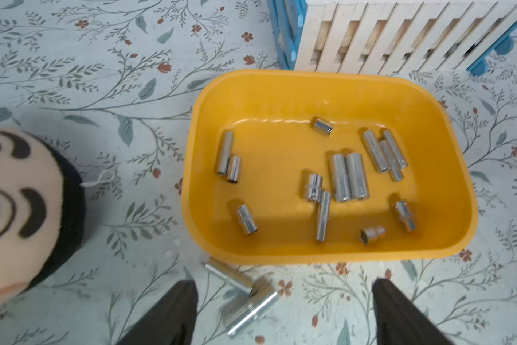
Query: If the items were numbered upward starting from the bottom of the picture, which of the toy crib or the screws seen at 342,178 gets the smaller number?
Result: the screws
Query: To move the screws seen at 342,178 farther from the middle of the picture, which way would it have to go, left or right?
Result: right
Query: To centre the toy crib in the photo, should the toy crib be slid right or left, as seen from the camera?
Result: left
Query: Is the toy crib inside a full-height crop that spans from the image's left edge to the gripper?
Result: no
Query: To reach the screws seen at 342,178 from the image centre, should the gripper move towards or away from the image's right edge?
Result: towards
